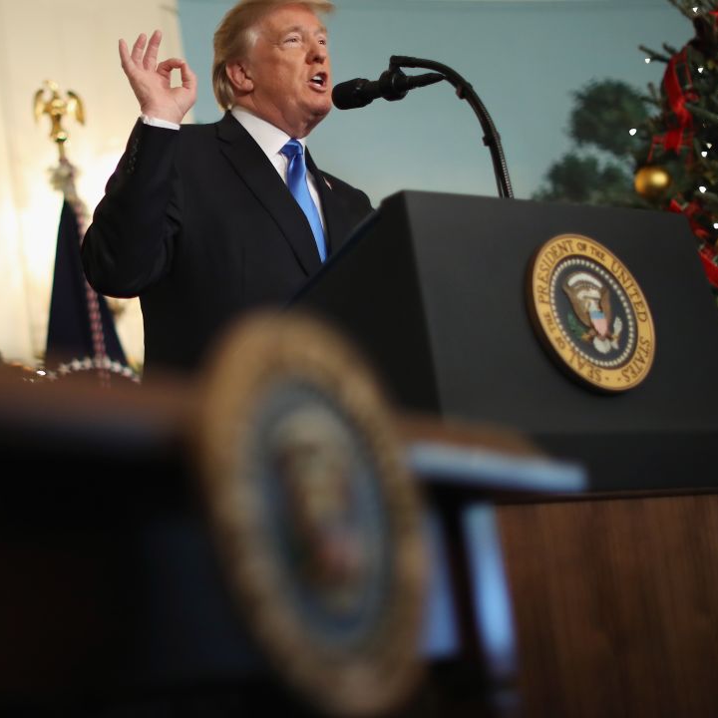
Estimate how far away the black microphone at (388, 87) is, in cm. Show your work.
Opposite edges: (333, 99), (444, 77)
True span parallel to the image plane ≈ 19.0 cm
Span in the image = √((444 − 333)² + (99 − 77)²) = 113 px
Focal length ≈ 1310 px
Distance = focal length × true span / span in the image = 1310 × 19.0 / 113 = 220.3 cm
